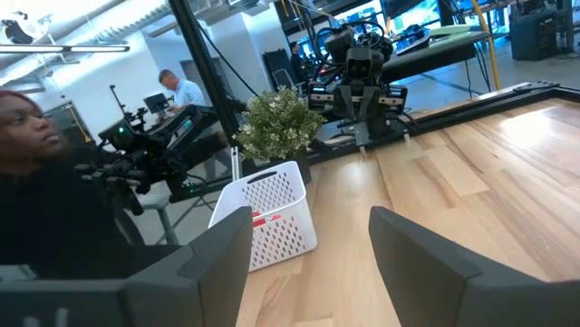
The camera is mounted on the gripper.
does the point at (183,17) exceed 1 m in distance from the camera no
Could you figure out which of the point at (192,140) and the point at (292,94) is farther away? Reply in plain English. That's the point at (192,140).
I'm wondering how far the point at (51,104) is from the point at (292,94). I need it in metres. Reply in plain English. Around 5.671 m, point to point.
Let me check the distance from the point at (15,20) to the point at (380,286). I need it in metres. Reply in plain English. My estimate is 5.444 m.
